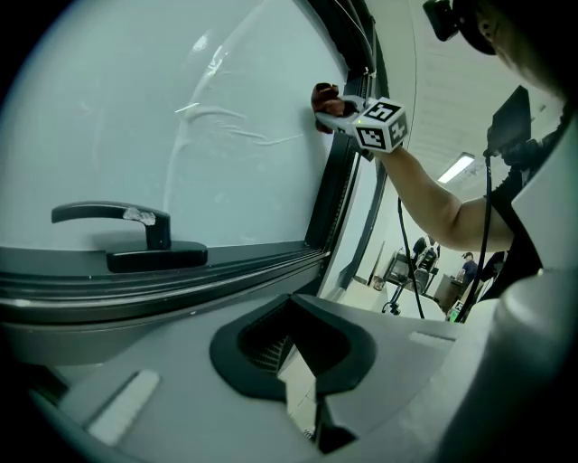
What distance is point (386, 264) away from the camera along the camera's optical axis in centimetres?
257.5

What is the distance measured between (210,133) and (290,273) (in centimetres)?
30.6

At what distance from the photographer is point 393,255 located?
2528 mm

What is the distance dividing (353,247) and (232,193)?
5.477 feet

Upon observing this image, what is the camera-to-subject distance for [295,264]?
0.297m

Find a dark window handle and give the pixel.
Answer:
(101, 211)

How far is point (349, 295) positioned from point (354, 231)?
4.388 feet

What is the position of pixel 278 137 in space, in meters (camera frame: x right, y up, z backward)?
(-0.022, 0.186, -0.244)

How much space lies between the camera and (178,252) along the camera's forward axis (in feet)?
0.413

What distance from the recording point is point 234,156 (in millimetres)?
194

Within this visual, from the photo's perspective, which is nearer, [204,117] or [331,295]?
[204,117]

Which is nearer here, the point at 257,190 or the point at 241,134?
the point at 241,134

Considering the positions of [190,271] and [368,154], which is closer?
[190,271]

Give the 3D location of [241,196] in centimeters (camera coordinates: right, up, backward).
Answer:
(-8.5, 5.9, -23.0)

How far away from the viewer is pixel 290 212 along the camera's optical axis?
0.350 meters

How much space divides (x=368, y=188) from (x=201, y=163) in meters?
1.498

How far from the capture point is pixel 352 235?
1.277 metres

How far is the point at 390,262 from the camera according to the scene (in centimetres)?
255.1
